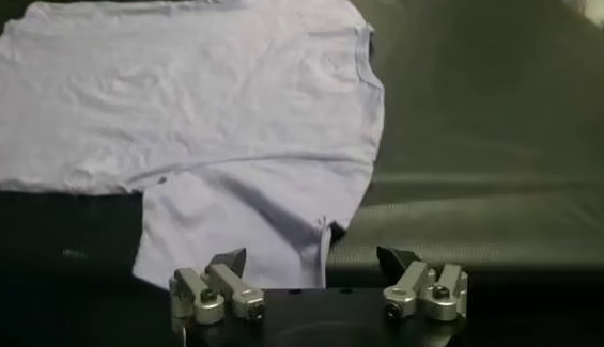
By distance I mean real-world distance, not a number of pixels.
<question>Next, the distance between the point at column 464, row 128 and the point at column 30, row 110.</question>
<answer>That's roughly 46.3 centimetres.</answer>
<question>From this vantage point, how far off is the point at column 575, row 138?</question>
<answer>That's 34.1 centimetres.</answer>
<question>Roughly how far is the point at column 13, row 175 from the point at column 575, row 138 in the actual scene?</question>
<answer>Roughly 52.5 centimetres in a straight line.</answer>
